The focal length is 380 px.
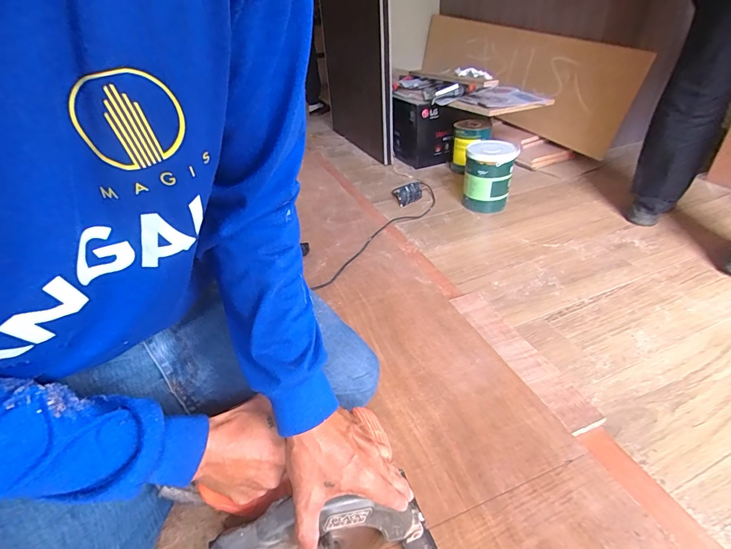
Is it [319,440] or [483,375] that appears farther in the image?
[483,375]

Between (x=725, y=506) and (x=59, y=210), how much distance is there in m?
0.88

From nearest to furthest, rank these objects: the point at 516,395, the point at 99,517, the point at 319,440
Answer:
1. the point at 319,440
2. the point at 99,517
3. the point at 516,395

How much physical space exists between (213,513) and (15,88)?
61.7cm

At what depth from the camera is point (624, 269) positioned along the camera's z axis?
1070 millimetres

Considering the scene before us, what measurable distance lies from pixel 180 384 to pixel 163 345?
2.16 inches

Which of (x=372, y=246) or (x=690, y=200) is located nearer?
(x=372, y=246)

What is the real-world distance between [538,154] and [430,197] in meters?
0.66

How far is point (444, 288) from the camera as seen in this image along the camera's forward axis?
1035 mm

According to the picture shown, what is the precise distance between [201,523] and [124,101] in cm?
61.2

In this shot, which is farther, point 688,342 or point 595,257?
point 595,257

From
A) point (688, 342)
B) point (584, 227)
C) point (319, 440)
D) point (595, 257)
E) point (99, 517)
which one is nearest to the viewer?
point (319, 440)

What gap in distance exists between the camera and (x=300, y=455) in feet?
1.20

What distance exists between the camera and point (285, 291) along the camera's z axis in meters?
0.37

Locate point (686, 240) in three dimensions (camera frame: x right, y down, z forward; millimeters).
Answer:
(957, -101, 1129)

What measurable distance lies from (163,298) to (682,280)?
1.22 m

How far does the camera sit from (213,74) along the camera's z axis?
0.733 feet

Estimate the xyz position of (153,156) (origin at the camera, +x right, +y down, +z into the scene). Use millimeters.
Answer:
(-132, -74, 235)

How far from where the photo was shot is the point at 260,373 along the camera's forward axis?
367 millimetres

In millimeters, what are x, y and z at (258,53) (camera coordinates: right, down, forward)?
(-72, -148, 254)

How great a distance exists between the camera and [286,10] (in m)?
0.25

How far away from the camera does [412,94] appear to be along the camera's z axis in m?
1.73

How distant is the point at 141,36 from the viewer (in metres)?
0.19
